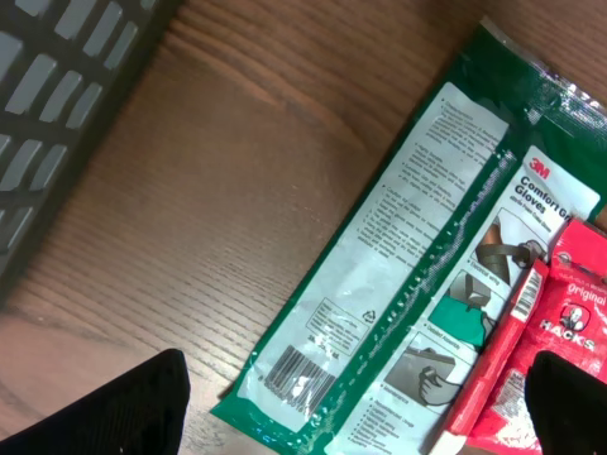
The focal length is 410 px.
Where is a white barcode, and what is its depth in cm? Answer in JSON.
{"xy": [299, 381], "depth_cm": 25.9}
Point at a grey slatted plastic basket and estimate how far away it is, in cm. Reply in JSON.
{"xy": [49, 56], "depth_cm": 16.2}
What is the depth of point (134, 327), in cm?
26.6
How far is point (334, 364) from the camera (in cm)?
25.8
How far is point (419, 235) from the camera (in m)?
0.26
